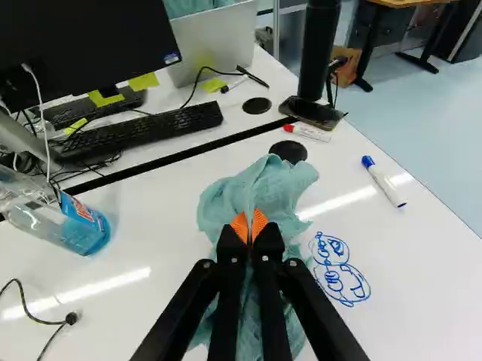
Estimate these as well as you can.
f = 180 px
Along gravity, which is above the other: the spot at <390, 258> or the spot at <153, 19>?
the spot at <153, 19>
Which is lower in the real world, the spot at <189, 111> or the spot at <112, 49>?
the spot at <189, 111>
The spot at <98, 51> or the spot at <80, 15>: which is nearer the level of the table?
the spot at <98, 51>
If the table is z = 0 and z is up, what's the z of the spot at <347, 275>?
0 mm
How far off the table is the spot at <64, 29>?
254 mm
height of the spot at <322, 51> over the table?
130 mm
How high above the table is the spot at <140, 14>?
242 mm
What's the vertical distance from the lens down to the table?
308 mm
